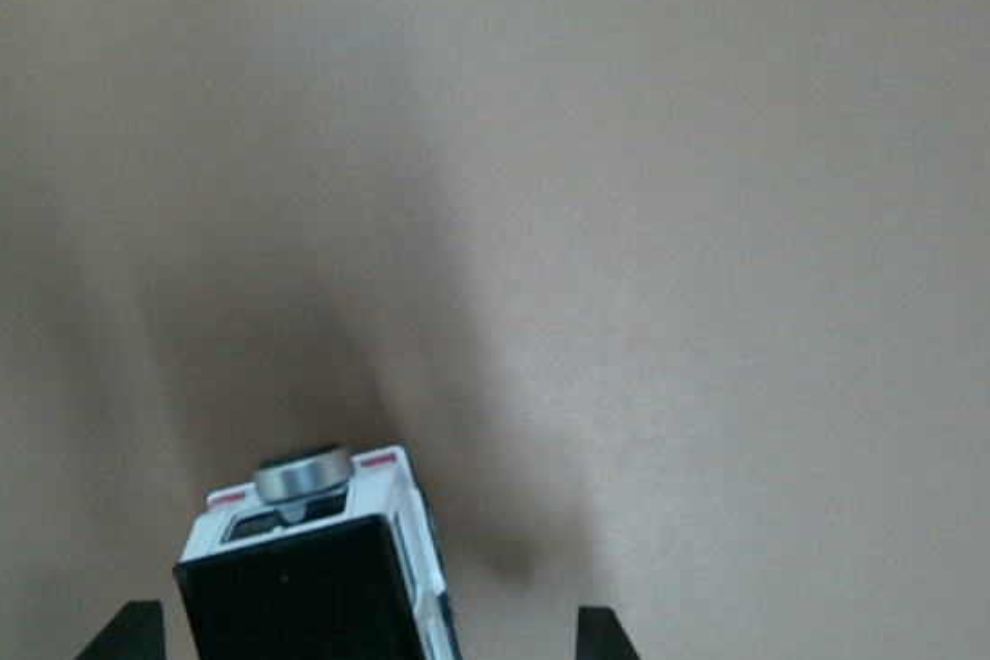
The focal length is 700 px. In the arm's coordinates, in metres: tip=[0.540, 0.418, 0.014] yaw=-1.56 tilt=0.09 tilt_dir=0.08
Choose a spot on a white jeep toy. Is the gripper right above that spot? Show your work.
White jeep toy: pixel (323, 648)
Where the gripper would land: (377, 624)
Error right in the image ≈ -0.007 m
Error up in the image ≈ 0.010 m, after correcting for the viewing angle (in raw pixels, the point is below the landing spot)
Image right, in the arm's axes = (cos(yaw), sin(yaw)) = (cos(-1.56), sin(-1.56)) = (0.011, -1.000)
Image up, in the arm's axes = (-sin(yaw), cos(yaw)) = (1.000, 0.011)
Move = error right * image right + error up * image up = -0.007 * (0.011, -1.000) + 0.010 * (1.000, 0.011) = (0.010, 0.007) m
New position = tip + move = (0.540, 0.418) + (0.010, 0.007) = (0.550, 0.425) m
Length of the move = sqrt(0.010^2 + 0.007^2) = 0.012 m
Lined up (within 0.02 m)? 0.012 < 0.02, so yes
